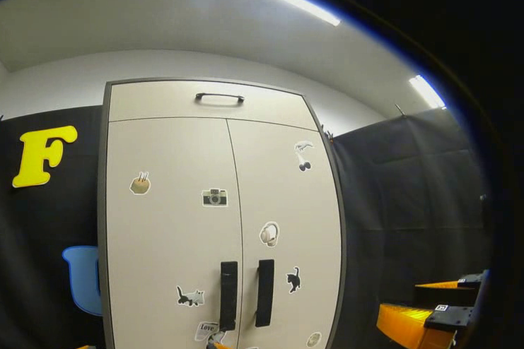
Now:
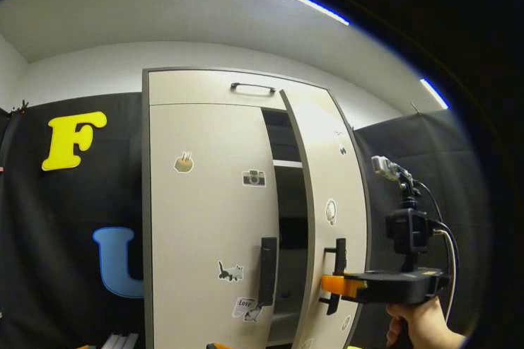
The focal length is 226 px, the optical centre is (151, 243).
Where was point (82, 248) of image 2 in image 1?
[52, 266]
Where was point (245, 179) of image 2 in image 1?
[205, 198]
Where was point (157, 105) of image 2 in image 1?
[116, 121]
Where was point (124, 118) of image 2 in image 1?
[95, 132]
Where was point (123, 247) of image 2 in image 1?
[92, 266]
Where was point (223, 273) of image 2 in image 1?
[182, 298]
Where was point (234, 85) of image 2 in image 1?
[199, 96]
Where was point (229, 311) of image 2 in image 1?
[191, 334]
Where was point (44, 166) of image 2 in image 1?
[15, 183]
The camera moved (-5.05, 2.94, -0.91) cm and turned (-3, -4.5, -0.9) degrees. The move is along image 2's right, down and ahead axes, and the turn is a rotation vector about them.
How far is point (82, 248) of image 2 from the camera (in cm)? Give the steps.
Match in image 1: (52, 266)
Lens distortion: too large to triangulate
Depth ≈ 87.6 cm
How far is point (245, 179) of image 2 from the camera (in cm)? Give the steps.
Match in image 1: (205, 198)
Lens distortion: too large to triangulate
Depth ≈ 40.8 cm
